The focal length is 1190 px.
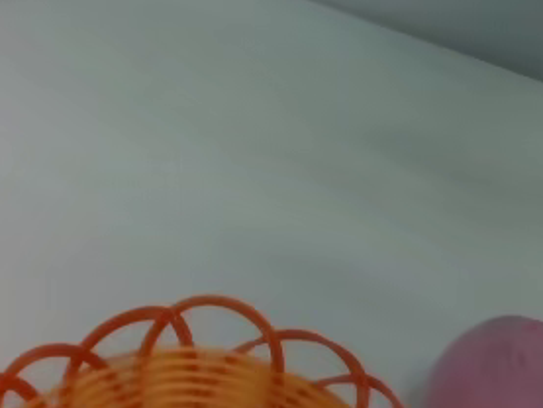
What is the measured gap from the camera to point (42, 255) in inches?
18.40

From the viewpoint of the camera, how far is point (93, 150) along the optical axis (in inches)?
22.03

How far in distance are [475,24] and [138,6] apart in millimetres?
244

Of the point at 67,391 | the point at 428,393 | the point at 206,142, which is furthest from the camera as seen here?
the point at 206,142

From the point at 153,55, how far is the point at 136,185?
0.560ft

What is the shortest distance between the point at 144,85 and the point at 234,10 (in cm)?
17.6

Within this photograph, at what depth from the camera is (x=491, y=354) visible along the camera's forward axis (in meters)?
0.390

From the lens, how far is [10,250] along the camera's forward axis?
1.526ft

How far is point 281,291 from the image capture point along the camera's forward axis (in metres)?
0.483

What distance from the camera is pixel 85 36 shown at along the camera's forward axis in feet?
2.279

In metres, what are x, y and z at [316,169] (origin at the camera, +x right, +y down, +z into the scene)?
(0.023, -0.017, 0.599)

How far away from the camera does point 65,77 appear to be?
2.076 ft

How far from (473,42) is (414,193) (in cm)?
28.3

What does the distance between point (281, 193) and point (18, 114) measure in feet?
0.431

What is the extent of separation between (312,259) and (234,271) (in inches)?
1.63

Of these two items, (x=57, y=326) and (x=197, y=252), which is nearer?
(x=57, y=326)

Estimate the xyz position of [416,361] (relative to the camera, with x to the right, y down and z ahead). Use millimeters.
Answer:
(55, 60, 459)

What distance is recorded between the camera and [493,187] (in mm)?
630

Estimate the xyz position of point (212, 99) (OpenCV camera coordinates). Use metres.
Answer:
(-0.032, -0.057, 0.652)

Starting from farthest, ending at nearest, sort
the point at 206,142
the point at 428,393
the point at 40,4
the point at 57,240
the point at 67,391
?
1. the point at 40,4
2. the point at 206,142
3. the point at 57,240
4. the point at 428,393
5. the point at 67,391

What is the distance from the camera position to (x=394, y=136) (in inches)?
26.08

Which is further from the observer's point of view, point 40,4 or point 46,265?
point 40,4

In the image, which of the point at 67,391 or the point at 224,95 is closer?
the point at 67,391
